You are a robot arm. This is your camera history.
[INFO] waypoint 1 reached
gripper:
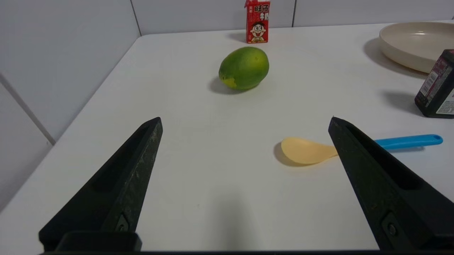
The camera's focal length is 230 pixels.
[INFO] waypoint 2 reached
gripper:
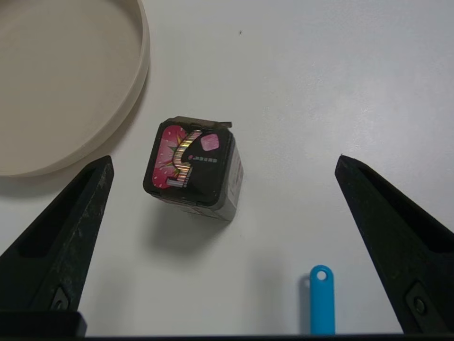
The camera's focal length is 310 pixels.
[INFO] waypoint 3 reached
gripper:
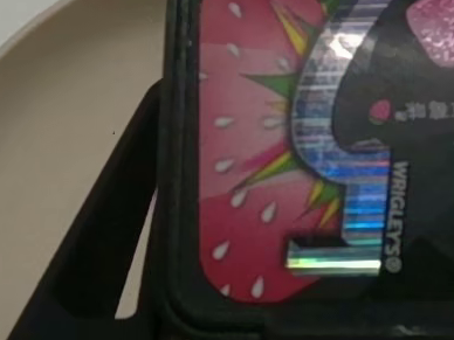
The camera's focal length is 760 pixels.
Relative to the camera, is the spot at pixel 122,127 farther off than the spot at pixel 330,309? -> yes
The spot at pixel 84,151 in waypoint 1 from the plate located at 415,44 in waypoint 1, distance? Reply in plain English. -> Close to 63 cm.
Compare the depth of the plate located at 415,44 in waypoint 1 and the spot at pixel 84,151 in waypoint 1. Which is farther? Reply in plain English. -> Farther: the plate located at 415,44 in waypoint 1
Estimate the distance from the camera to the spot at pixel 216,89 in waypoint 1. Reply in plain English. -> 38 cm or so.
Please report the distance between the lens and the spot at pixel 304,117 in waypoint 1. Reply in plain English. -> 32 cm from the camera.
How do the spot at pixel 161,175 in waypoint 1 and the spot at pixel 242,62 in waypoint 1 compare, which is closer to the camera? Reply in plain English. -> That's the spot at pixel 161,175 in waypoint 1.
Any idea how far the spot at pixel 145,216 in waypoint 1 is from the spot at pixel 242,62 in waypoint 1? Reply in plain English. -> It comes to 23 cm.
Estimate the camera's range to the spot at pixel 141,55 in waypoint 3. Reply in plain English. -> It's about 24 cm away.
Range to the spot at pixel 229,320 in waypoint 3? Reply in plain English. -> About 7 cm.
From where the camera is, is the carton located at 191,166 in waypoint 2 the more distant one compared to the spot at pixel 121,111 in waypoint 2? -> no
